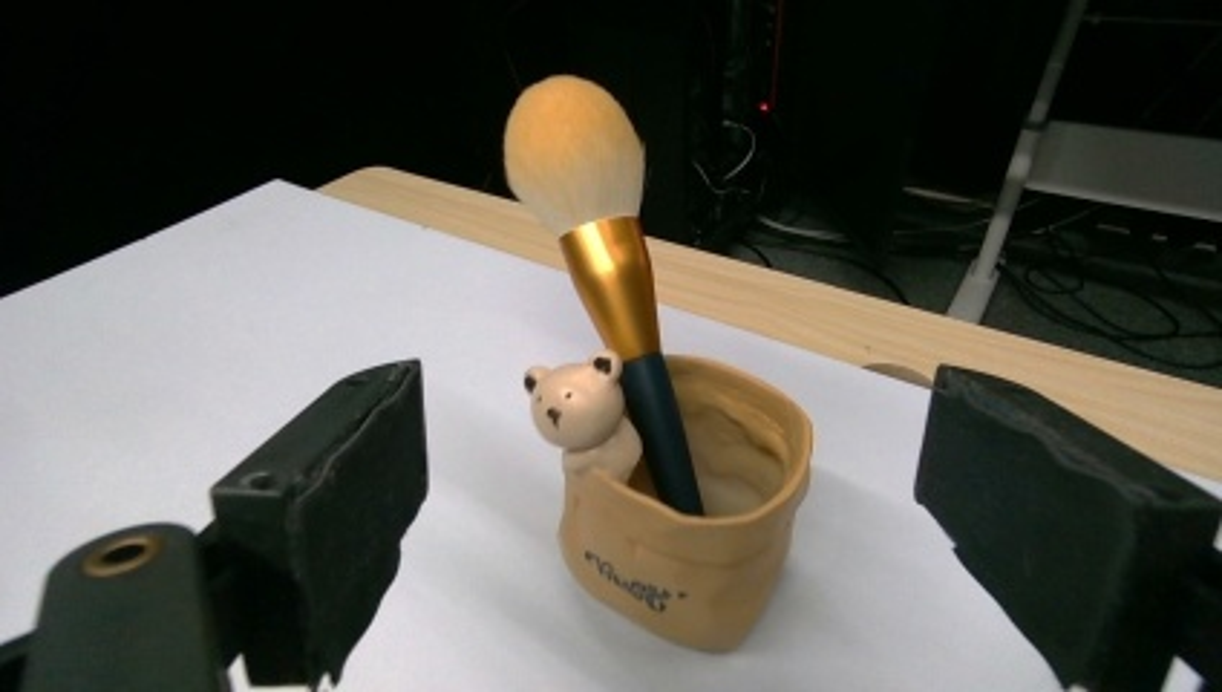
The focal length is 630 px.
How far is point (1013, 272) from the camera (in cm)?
149.1
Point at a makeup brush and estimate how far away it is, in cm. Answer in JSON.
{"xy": [574, 151], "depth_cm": 19.2}
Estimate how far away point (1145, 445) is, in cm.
29.5
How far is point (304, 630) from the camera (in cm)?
6.5
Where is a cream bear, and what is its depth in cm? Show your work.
Pixel: (583, 425)
Edge pixels: (571, 364), (595, 464)
Apparent size = √((595 − 571)² + (464 − 364)²) = 103 px
Actual size ≈ 3.0 cm
Distance = focal length × actual size ÷ apparent size = 630 × 3.0 ÷ 103 = 18.3 cm
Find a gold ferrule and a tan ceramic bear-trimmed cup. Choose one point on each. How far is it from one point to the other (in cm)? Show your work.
Gold ferrule: at (603, 249), depth ≈ 20.1 cm
Tan ceramic bear-trimmed cup: at (684, 569), depth ≈ 18.4 cm
Gap in the image plane ≈ 10.0 cm
Depth gap = 20.1 − 18.4 = 1.7 cm
Distance = √(gap in the image plane² + depth gap²) = √(10.0² + 1.7²) = 10.1 cm
